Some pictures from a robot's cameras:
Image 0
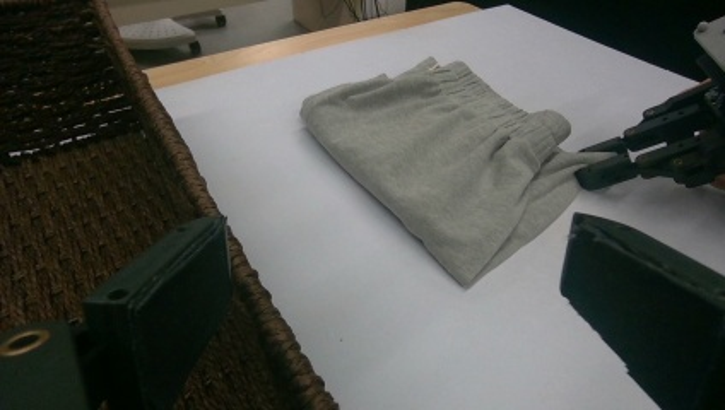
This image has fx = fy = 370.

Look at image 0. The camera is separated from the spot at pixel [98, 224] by 267 mm.
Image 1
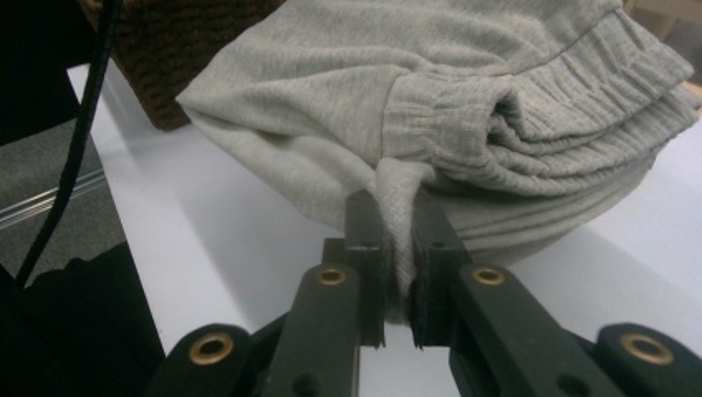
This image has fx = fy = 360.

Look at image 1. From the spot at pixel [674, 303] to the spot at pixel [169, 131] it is 439 mm.
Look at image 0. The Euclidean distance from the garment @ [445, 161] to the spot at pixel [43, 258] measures 302 mm.
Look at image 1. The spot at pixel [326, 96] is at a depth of 134 mm.
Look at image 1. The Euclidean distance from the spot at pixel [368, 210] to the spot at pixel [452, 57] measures 75 mm.
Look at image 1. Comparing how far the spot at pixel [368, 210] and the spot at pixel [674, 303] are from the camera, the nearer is the spot at pixel [368, 210].
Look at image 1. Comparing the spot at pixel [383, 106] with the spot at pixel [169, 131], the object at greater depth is the spot at pixel [169, 131].
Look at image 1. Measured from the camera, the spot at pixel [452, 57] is 133 mm away.
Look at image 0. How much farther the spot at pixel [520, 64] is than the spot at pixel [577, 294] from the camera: 402 mm.
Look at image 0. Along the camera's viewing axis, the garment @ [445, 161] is 318 mm out.
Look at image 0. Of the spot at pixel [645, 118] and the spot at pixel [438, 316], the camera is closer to the spot at pixel [438, 316].
